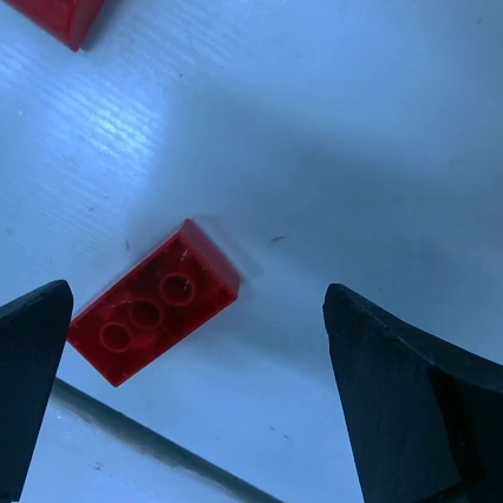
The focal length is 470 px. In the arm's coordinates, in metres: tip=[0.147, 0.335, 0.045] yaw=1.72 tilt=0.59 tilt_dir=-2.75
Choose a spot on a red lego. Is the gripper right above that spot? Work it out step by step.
Red lego: pixel (185, 281)
Spot straight below the gripper: (206, 274)
Offset right in the image ≈ -0.009 m
Offset up in the image ≈ -0.004 m
Image right, in the arm's axes = (cos(yaw), sin(yaw)) = (cos(1.72), sin(1.72)) = (-0.149, 0.989)
Image up, in the arm's axes = (-sin(yaw), cos(yaw)) = (-0.989, -0.149)
Move = offset right × image right + offset up × image up = -0.009 × (-0.149, 0.989) + (-0.004) × (-0.989, -0.149) = (0.005, -0.008) m
Goal = tip + move = (0.147, 0.335) + (0.005, -0.008) = (0.152, 0.327) m
Length of the move = √(0.005² + (-0.008)²) = 0.009 m
Lined up (within 0.02 m)? 0.009 < 0.02, so yes
